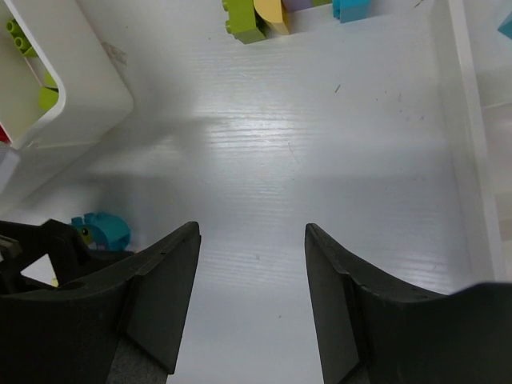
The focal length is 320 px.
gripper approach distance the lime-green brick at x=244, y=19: 0.154 m.
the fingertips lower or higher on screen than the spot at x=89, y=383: Higher.
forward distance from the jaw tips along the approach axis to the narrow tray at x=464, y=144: 0.068 m.
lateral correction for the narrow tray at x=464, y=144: Right 0.132 m.
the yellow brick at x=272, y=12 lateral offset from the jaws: Right 0.011 m.
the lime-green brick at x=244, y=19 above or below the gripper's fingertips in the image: Above.
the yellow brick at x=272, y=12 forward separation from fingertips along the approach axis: 0.152 m.
